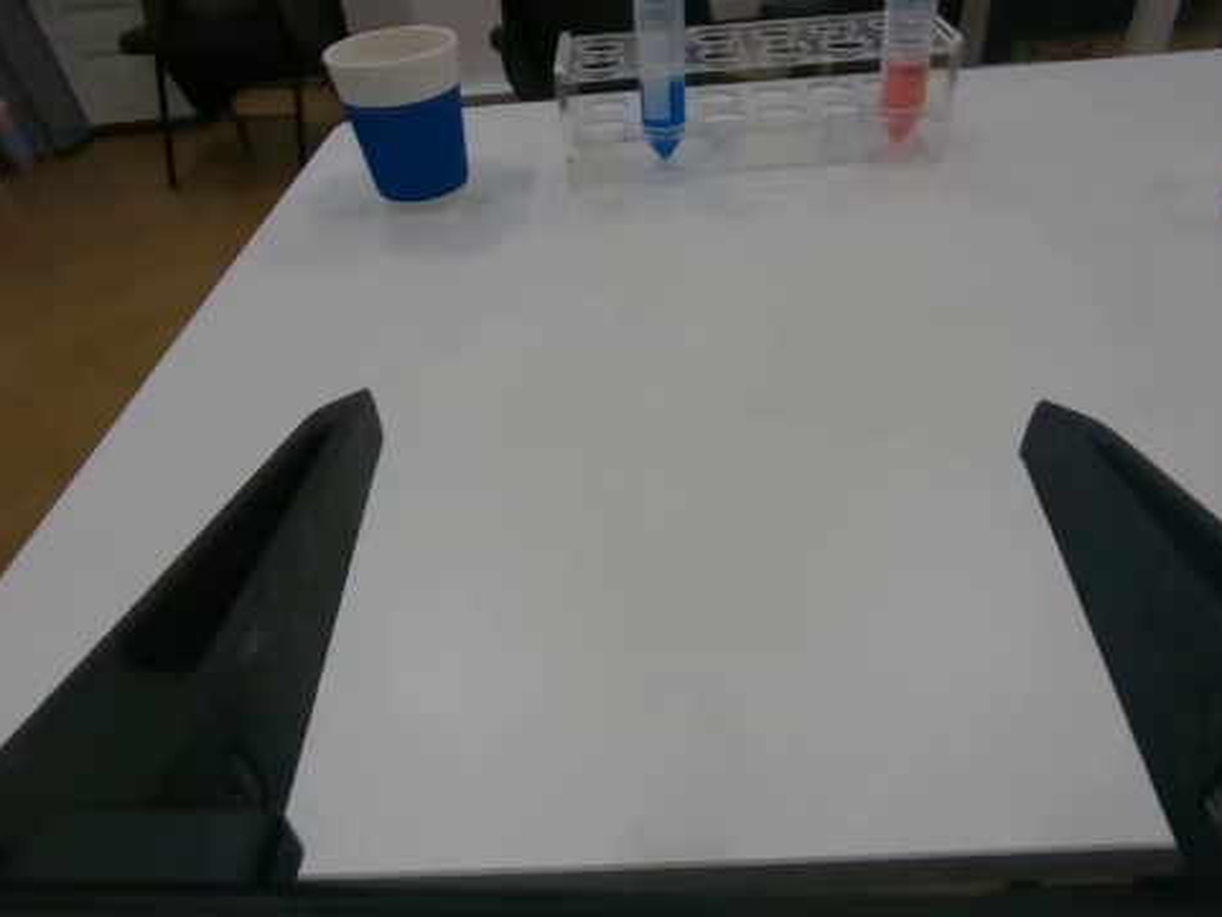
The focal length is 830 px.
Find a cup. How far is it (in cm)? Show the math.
Pixel: (393, 64)
Edges: (349, 119), (458, 109)
Size in pixels = √((458 - 349)² + (119 - 109)²) = 109 px
Real size ≈ 6.3 cm
Distance from the camera = focal length × real size / size in pixels = 830 × 6.3 / 109 = 48.0 cm
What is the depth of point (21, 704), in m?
0.267
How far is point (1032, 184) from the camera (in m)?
0.479
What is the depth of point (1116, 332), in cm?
36.8
